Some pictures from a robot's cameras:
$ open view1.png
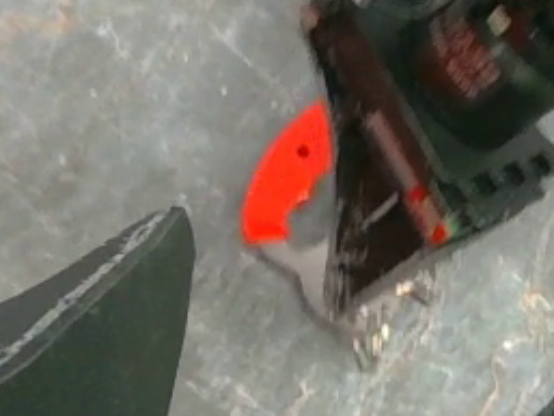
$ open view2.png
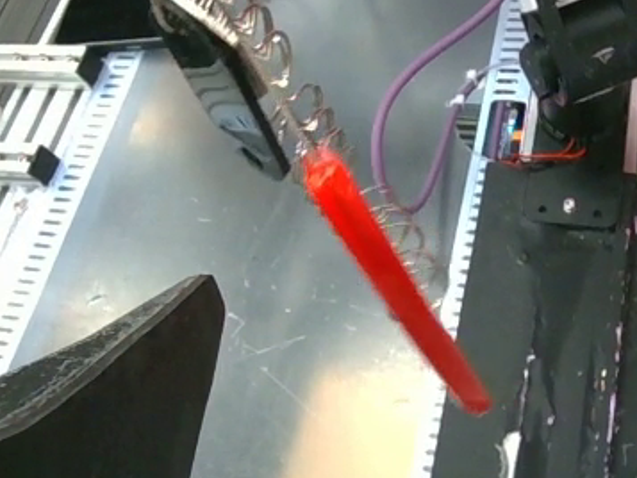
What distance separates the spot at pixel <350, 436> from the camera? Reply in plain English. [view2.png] Roughly 540 millimetres from the viewpoint.
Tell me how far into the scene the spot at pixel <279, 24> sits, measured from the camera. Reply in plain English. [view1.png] Close to 506 millimetres.
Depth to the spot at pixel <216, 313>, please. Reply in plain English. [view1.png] Somewhere near 426 millimetres.
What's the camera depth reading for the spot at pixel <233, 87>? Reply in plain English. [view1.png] 483 millimetres from the camera.
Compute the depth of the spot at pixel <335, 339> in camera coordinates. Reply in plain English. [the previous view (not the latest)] Its depth is about 427 millimetres.
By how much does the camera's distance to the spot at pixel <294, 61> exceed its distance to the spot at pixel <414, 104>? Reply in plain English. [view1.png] 190 millimetres behind.
